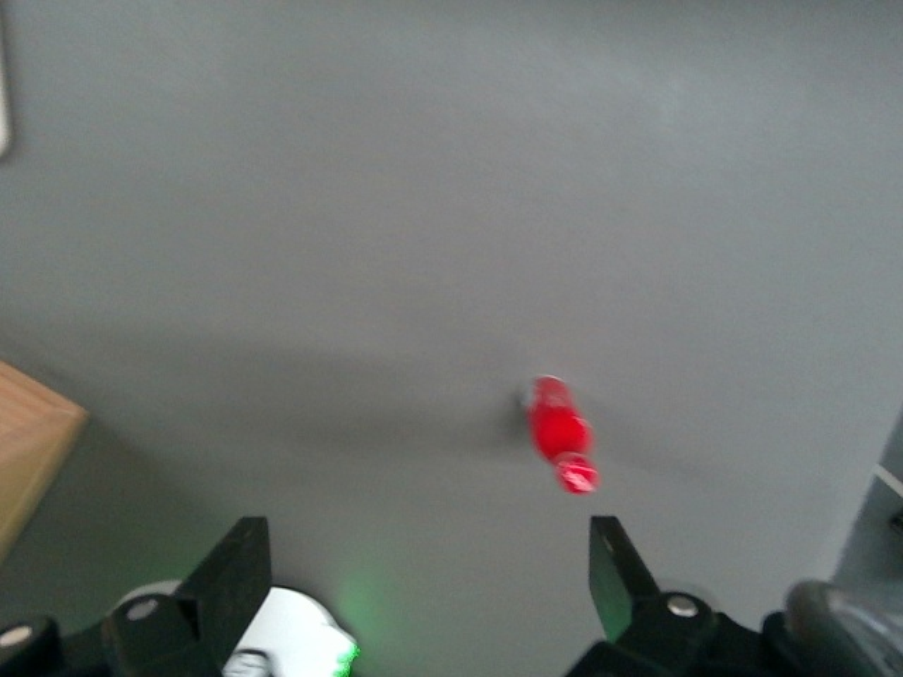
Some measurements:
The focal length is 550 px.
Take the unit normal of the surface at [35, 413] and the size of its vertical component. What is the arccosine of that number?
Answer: 89 degrees
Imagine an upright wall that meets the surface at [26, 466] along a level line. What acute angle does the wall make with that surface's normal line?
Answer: 88 degrees
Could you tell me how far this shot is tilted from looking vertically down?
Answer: 14 degrees
